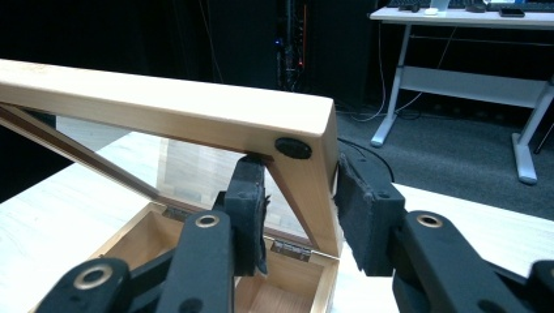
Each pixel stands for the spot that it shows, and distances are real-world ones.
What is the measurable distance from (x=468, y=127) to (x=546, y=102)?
0.465 meters

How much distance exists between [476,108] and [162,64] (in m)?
2.108

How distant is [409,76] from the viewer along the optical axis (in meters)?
1.768

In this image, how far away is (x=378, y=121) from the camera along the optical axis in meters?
2.021

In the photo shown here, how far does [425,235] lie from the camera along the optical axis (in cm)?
6.2

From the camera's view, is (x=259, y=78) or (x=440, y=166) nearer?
(x=440, y=166)

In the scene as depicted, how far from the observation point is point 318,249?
0.254m

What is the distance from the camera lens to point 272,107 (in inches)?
3.33

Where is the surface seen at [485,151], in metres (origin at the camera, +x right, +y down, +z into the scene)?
(1.230, -0.025, 1.660)

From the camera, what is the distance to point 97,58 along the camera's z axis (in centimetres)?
126.6

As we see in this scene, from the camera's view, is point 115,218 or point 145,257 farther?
point 115,218

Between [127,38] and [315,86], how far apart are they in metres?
1.347

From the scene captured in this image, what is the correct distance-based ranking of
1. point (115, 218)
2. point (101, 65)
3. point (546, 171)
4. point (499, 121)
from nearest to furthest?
point (115, 218)
point (101, 65)
point (546, 171)
point (499, 121)

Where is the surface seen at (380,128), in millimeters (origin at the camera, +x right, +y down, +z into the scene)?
(680, -181, 1848)

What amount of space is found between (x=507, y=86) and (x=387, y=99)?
0.720 metres

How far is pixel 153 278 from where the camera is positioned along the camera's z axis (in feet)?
0.210

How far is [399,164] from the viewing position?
1592mm

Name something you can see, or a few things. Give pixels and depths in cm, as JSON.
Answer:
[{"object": "grey-framed desk", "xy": [456, 78], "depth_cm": 164.9}, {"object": "open box", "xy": [288, 287], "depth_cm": 30.8}]
